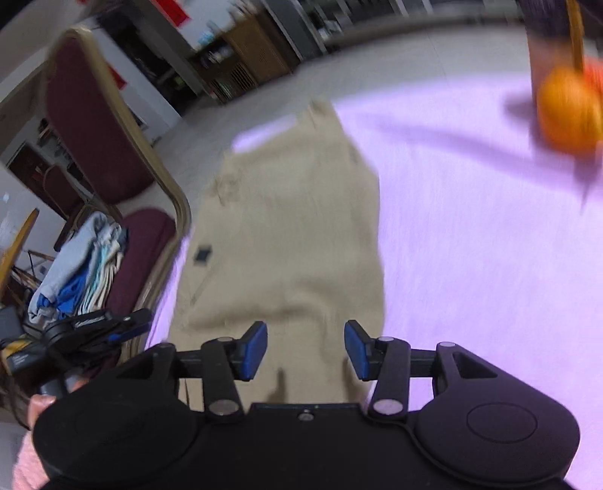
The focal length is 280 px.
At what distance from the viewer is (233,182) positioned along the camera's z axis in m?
0.402

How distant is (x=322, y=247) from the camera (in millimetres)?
263

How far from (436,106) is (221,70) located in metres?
2.261

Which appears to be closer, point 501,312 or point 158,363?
point 158,363

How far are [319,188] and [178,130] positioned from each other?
3.079m

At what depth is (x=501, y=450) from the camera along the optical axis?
35mm

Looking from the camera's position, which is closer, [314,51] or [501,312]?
[501,312]

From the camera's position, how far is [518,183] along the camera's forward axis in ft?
0.674

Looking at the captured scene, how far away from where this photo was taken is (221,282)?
304 millimetres

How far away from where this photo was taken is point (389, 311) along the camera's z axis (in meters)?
0.212

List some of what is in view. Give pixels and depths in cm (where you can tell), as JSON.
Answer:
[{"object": "orange", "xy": [569, 113]}, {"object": "chair", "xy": [94, 124], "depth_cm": 39.2}, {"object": "trousers", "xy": [294, 245], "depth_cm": 28.1}]

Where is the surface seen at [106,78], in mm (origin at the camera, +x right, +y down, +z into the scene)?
(-347, -316, 310)

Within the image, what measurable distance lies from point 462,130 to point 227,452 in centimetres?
35.5

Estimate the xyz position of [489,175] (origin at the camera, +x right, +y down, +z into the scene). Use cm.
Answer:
(18.5, -8.5, 22.7)

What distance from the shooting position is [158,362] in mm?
73

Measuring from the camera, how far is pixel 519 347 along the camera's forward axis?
0.480 ft

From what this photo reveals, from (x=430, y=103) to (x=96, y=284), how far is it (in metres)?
0.605

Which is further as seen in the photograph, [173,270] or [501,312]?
[173,270]
